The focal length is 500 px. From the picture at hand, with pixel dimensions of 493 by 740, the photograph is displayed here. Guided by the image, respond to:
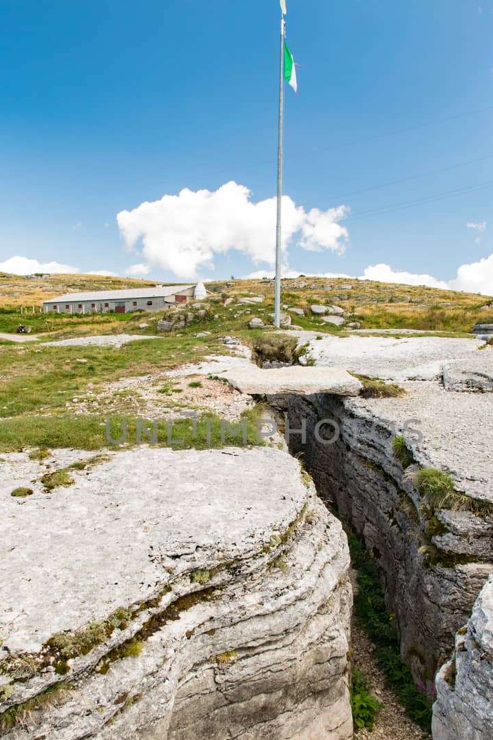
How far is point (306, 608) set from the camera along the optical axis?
6.63 m

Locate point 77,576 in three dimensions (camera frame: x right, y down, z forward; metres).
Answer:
(-2.03, 2.48, 5.85)

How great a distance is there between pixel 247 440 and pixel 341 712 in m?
5.78

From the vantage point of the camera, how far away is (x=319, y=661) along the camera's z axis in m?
6.78

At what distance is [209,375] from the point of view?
17.5 metres

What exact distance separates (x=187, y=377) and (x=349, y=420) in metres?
6.39

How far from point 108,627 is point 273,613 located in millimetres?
2223

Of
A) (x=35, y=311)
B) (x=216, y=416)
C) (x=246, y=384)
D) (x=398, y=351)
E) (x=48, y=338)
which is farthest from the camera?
(x=35, y=311)

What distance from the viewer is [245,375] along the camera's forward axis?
17.0m

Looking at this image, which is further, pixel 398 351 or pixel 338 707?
pixel 398 351

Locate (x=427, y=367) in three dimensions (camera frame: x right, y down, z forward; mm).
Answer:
(6516, -32, 18068)

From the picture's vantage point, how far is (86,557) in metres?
6.27

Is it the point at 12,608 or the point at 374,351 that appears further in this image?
the point at 374,351

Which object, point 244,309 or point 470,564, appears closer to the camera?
point 470,564

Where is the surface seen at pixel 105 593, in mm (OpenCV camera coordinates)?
(-1618, 2572, 5568)

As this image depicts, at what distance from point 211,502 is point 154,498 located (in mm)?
957

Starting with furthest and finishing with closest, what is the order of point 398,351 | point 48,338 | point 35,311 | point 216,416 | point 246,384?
point 35,311 → point 48,338 → point 398,351 → point 246,384 → point 216,416

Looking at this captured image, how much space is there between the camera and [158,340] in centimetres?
2855

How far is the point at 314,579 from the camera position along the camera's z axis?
695cm

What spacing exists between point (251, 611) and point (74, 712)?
93.7 inches

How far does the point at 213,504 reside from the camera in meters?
7.87

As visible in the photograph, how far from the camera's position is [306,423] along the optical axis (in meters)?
18.3

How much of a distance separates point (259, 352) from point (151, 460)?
15.0 metres
